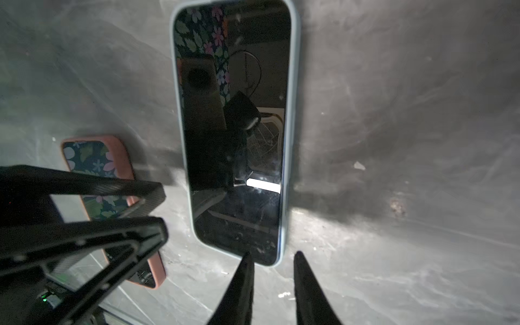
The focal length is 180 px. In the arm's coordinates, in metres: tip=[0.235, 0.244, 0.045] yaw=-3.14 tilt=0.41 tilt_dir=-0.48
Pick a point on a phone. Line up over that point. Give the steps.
Phone: at (235, 41)
Spot straight below the gripper: (283, 230)
Gap right in the image ≈ -0.028 m
Gap up in the image ≈ 0.103 m
Image right, in the arm's axes = (cos(yaw), sin(yaw)) = (cos(-3.14), sin(-3.14)) = (-1.000, -0.002)
Image up, in the arm's axes = (-sin(yaw), cos(yaw)) = (0.002, -1.000)
Move = gap right × image right + gap up × image up = -0.028 × (-1.000, -0.002) + 0.103 × (0.002, -1.000) = (0.028, -0.103) m
Target = tip + move = (0.235, 0.244) + (0.028, -0.103) = (0.263, 0.141) m
Distance to move = √(0.028² + (-0.103)²) = 0.107 m
Lined up before moving (within 0.02 m)? 0.107 ≥ 0.02, so no
